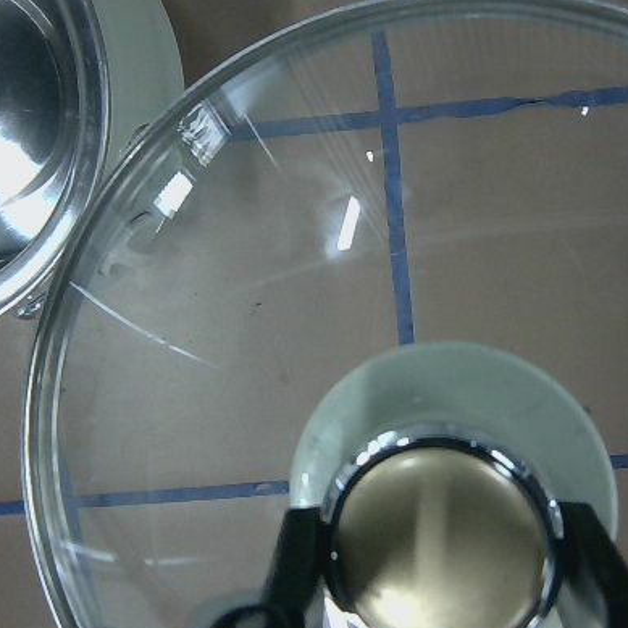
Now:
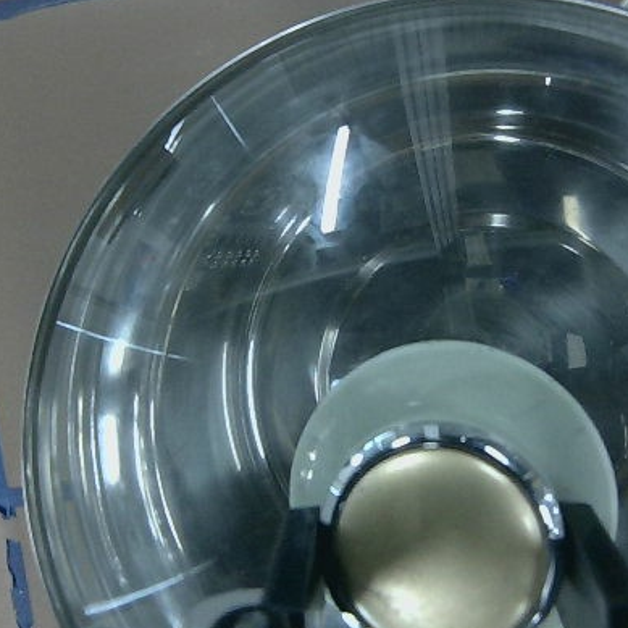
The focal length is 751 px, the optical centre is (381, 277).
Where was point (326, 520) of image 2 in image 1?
moved
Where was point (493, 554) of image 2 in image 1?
moved
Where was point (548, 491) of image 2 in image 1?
moved
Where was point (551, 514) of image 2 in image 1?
moved
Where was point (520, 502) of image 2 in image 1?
moved
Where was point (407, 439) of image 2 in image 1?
moved
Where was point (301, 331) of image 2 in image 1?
out of view
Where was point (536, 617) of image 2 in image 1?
moved
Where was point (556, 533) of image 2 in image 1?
moved
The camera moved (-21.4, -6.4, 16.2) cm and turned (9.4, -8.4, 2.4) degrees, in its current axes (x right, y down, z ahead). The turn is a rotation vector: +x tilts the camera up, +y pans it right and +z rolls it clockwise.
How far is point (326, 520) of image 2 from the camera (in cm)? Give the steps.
Match in image 1: it moved, so can't triangulate
Depth ≈ 15.1 cm
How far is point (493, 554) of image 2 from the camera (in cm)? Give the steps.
Match in image 1: it moved, so can't triangulate
Depth ≈ 14.4 cm
